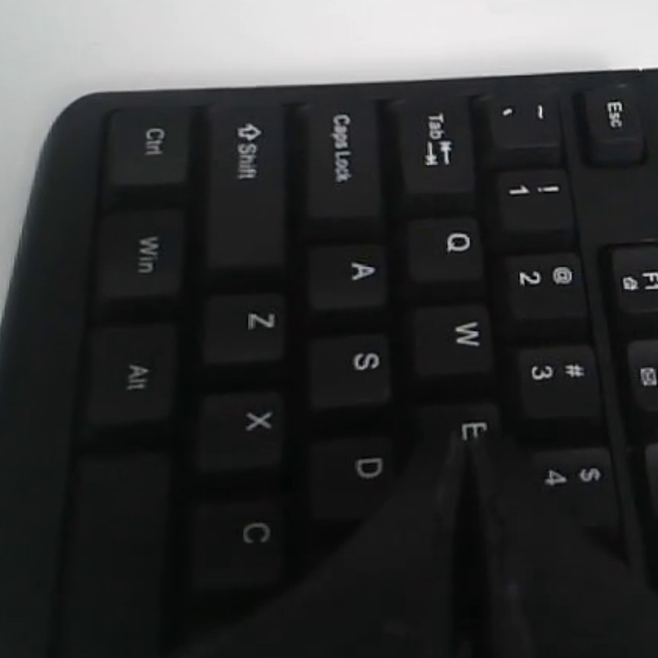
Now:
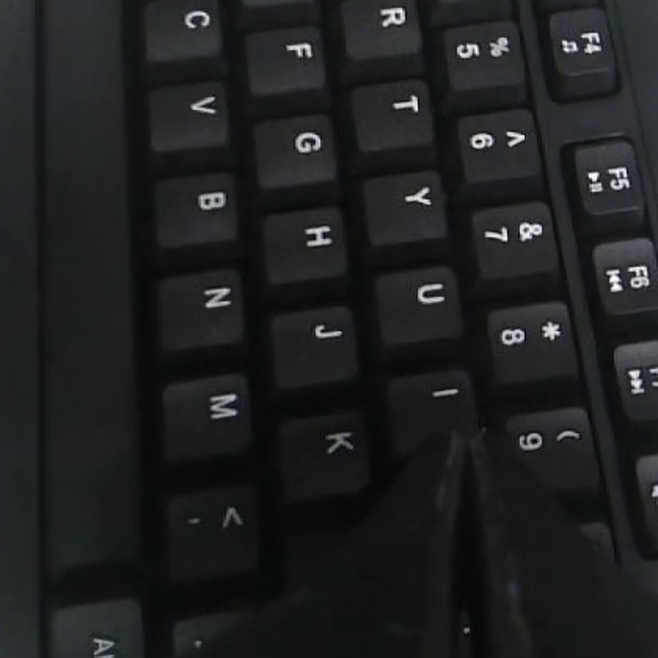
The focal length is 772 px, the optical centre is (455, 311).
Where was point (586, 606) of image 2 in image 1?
on the gripper
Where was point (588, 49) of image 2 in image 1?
out of view
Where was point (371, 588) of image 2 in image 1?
on the gripper
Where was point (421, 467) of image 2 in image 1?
on the gripper
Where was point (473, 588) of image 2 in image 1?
on the gripper
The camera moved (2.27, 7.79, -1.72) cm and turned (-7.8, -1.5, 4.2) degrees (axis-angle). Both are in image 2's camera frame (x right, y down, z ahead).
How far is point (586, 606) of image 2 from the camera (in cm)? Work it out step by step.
Same point in image 1: it moves with the camera, so can't triangulate
Depth by eye ≈ 6.9 cm
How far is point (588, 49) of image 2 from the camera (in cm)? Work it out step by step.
Same point in image 1: out of view, so can't triangulate
Depth by eye ≈ 15.0 cm
